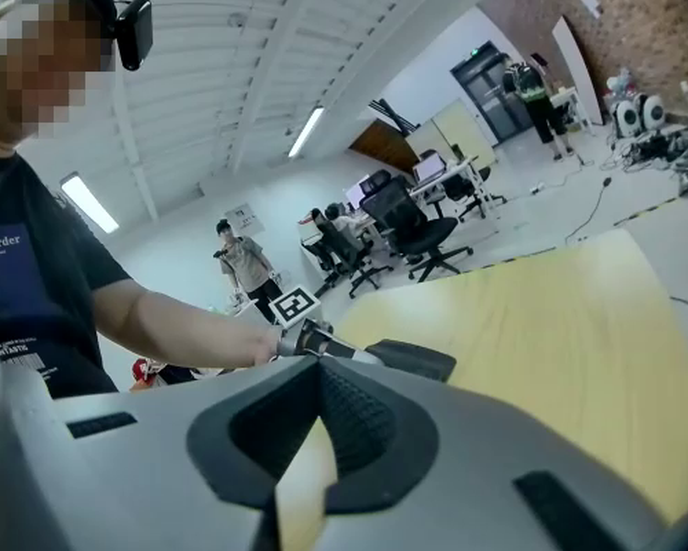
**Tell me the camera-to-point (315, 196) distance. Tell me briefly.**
Close to 13.5 ft.

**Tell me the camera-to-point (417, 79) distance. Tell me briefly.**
Close to 15.2 ft.

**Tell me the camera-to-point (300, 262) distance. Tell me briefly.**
Close to 11.8 ft.

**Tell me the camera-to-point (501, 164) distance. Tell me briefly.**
Close to 11.7 ft.

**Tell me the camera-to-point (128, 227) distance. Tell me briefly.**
Close to 6.8 ft.

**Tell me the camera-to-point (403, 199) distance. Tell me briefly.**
Close to 6.1 ft.

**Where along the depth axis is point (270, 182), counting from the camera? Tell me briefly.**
Around 11.6 ft.

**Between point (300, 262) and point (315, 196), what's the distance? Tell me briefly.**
Estimated: 5.0 ft.

